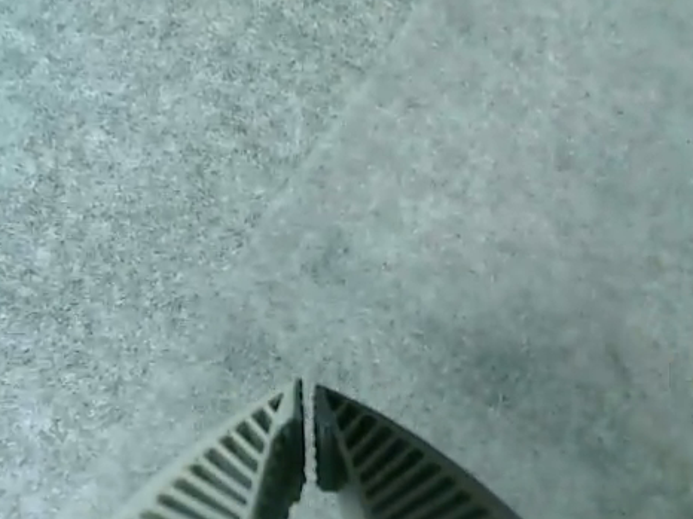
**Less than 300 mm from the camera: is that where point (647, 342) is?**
Yes.

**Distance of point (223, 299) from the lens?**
232 mm.

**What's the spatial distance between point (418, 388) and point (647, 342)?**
82 mm.

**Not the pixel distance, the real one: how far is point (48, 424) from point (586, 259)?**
193 mm.

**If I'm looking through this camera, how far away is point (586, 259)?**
238 mm.

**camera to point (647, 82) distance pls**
251 mm.

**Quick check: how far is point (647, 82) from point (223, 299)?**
174 mm.

